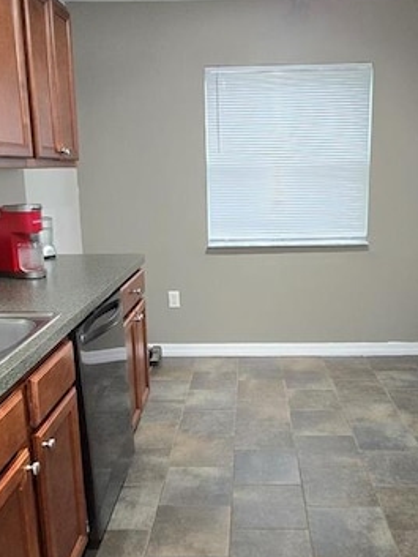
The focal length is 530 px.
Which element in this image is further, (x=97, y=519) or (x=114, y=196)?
(x=114, y=196)

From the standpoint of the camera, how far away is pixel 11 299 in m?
2.03

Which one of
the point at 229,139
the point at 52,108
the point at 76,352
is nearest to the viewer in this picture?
the point at 76,352

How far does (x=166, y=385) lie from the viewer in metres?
3.55

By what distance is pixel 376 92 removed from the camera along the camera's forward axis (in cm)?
362

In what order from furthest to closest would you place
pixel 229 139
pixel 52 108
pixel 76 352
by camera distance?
1. pixel 229 139
2. pixel 52 108
3. pixel 76 352

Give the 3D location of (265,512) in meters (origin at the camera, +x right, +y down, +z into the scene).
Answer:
(0.24, 0.98, 2.22)

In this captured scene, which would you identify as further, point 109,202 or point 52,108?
point 109,202

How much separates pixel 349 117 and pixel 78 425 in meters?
2.84

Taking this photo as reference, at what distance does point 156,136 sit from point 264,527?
266 centimetres

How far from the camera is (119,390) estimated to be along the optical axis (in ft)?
7.52

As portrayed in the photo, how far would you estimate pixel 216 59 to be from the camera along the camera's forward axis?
3653mm

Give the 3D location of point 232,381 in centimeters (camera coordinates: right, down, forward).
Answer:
(17, 69, 357)

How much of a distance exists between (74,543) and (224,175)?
2665mm

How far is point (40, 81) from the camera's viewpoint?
2.46 metres

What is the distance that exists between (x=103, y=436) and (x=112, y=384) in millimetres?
219

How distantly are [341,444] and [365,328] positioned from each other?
1.42 metres

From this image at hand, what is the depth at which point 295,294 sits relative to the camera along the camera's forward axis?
3938 mm

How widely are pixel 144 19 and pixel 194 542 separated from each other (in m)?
3.22

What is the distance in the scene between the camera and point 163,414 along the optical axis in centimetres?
313

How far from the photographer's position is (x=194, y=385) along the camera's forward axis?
3523 millimetres

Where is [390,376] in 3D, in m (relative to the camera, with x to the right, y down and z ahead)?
(1.24, 0.67, 3.59)

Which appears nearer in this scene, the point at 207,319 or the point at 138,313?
the point at 138,313
